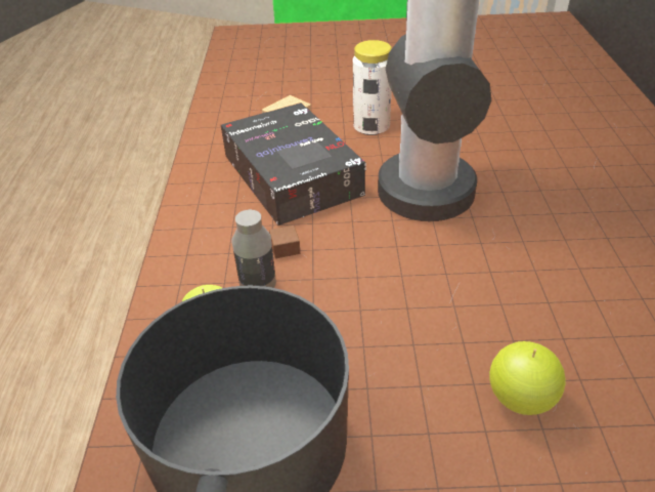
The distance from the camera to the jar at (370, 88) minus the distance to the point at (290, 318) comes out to 35.7 cm.
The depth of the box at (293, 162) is 86.7 cm.
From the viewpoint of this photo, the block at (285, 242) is 78.9 cm away.
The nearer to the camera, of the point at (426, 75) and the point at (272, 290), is the point at (272, 290).
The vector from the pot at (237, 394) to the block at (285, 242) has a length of 22.4 cm.
